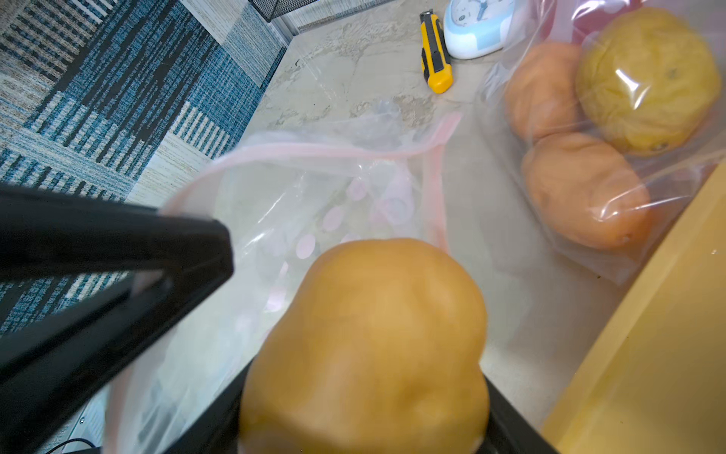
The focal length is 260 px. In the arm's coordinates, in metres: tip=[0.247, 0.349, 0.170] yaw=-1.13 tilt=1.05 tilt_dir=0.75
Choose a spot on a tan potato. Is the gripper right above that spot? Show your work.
Tan potato: at (588, 193)
Where the gripper would land: (360, 370)
Offset right in the picture ≈ 0.117 m
Offset up in the picture ≈ 0.096 m
Picture right, in the arm's axes = (cos(yaw), sin(yaw)) = (cos(-1.13), sin(-1.13)) = (0.427, -0.904)
Picture up, in the arm's axes = (-sin(yaw), cos(yaw)) = (0.904, 0.427)
Move = offset right × picture right + offset up × picture up = 0.117 × (0.427, -0.904) + 0.096 × (0.904, 0.427) = (0.137, -0.065) m
Goal = tip + move = (0.247, 0.349) + (0.137, -0.065) = (0.384, 0.284) m
Length of the move = √(0.137² + (-0.065)²) = 0.152 m
Lined up (within 0.02 m)? 0.152 ≥ 0.02, so no
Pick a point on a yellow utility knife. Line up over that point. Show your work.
Yellow utility knife: at (435, 54)
Where the gripper would land: (360, 370)
Offset right in the picture ≈ 0.046 m
Offset up in the picture ≈ 0.352 m
Picture right, in the arm's axes = (cos(yaw), sin(yaw)) = (cos(-1.13), sin(-1.13)) = (0.427, -0.904)
Picture up, in the arm's axes = (-sin(yaw), cos(yaw)) = (0.904, 0.427)
Move = offset right × picture right + offset up × picture up = 0.046 × (0.427, -0.904) + 0.352 × (0.904, 0.427) = (0.338, 0.109) m
Goal = tip + move = (0.247, 0.349) + (0.338, 0.109) = (0.585, 0.458) m
Length of the move = √(0.338² + 0.109²) = 0.355 m
Lined up already (within 0.02 m)? 0.355 ≥ 0.02, so no
